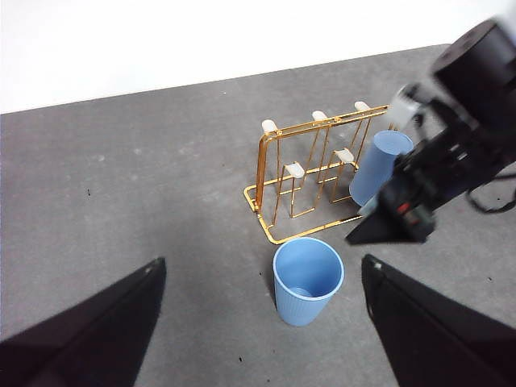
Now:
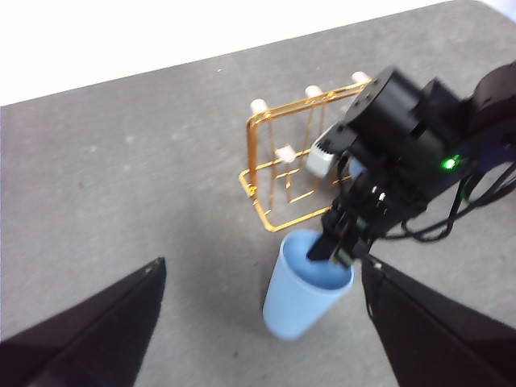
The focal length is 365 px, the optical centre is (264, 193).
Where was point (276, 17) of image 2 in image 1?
[281, 48]
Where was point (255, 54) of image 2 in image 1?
[258, 80]
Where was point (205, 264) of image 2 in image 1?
[210, 272]
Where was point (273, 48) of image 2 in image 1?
[276, 76]
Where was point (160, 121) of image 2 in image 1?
[167, 136]
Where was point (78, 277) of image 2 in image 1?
[85, 280]
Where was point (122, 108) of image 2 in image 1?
[131, 122]
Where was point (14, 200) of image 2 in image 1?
[21, 203]
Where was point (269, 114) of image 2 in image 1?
[281, 132]
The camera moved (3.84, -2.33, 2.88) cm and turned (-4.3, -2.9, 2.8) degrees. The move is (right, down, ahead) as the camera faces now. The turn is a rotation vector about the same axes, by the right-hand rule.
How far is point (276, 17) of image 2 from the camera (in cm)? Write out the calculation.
Same point in image 1: (281, 48)
Lens distortion: small
Corrected for the turn = (281, 48) rotated by (4.3, 2.9, -2.8) degrees = (292, 14)
Disparity in x = 292 - 276 = 16 px
Pixels from centre = 292 - 264 = 28 px
Depth = (focal length · move right - pixels from centre · move ahead) / disparity = (365 · 3.84 - 28 · 2.88) / 16 = (1401.6 - 80.64) / 16 = 1320.96 / 16 = 82.6 cm
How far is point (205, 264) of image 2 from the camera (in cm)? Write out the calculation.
Same point in image 1: (210, 272)
Lens distortion: small
Corrected for the turn = (210, 272) rotated by (4.3, 2.9, -2.8) degrees = (233, 245)
Disparity in x = 233 - 205 = 28 px
Pixels from centre = 233 - 264 = -31 px
Depth = (focal length · move right - pixels from centre · move ahead) / disparity = (365 · 3.84 - (-31) · 2.88) / 28 = (1401.6 - (-89.28)) / 28 = 1490.88 / 28 = 53.2 cm
